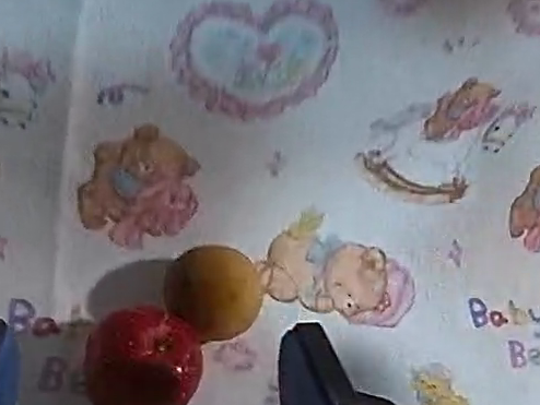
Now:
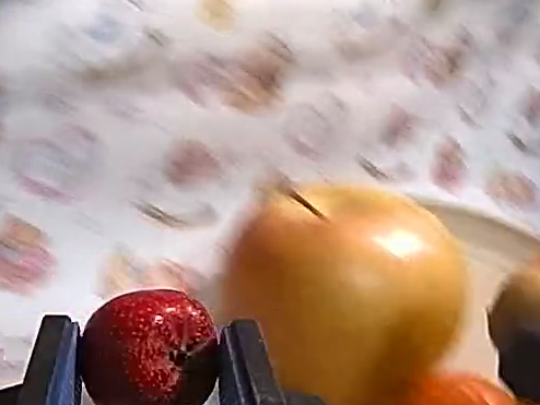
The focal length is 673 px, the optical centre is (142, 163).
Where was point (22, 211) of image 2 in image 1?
out of view
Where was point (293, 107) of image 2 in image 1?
out of view
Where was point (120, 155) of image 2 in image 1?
out of view
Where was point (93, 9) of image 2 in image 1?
out of view
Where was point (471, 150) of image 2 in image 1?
out of view
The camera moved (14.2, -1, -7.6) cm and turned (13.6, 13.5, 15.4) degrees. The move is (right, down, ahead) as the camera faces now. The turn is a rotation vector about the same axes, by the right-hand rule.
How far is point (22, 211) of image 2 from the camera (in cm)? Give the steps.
In image 1: out of view, so can't triangulate
Depth ~ 27.9 cm
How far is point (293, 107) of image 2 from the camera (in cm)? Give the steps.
In image 1: out of view, so can't triangulate
Depth ~ 31.4 cm
